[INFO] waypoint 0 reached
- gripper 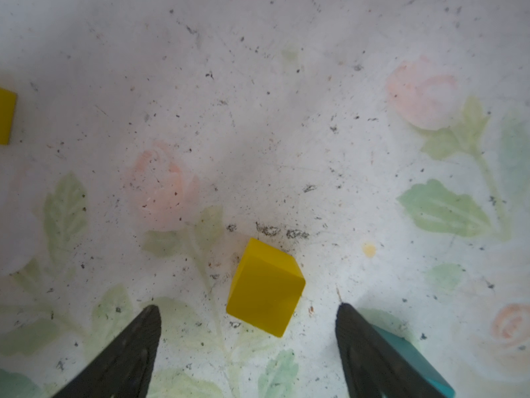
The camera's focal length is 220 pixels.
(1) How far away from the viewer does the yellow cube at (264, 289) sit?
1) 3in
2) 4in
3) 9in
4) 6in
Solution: 2
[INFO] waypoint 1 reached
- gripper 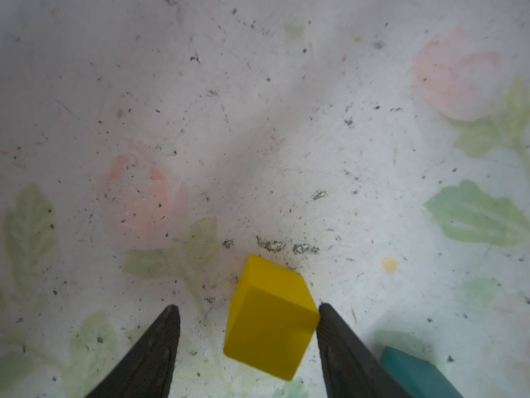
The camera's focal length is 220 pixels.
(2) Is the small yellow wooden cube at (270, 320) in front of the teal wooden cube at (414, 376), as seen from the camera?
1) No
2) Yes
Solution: 2
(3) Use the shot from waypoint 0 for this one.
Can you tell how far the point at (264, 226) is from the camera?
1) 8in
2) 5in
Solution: 2
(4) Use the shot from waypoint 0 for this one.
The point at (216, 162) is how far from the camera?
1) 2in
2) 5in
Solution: 2
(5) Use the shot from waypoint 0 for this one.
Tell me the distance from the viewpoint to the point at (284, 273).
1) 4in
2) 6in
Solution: 1
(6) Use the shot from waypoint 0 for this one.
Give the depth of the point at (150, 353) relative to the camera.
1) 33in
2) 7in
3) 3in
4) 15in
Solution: 3
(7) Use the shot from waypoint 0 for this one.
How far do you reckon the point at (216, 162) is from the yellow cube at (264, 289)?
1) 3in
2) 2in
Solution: 1
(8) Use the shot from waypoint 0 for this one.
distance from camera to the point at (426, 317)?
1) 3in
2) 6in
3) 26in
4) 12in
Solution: 2
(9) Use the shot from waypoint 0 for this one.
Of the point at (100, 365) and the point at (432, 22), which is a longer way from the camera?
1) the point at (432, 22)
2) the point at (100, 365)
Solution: 1
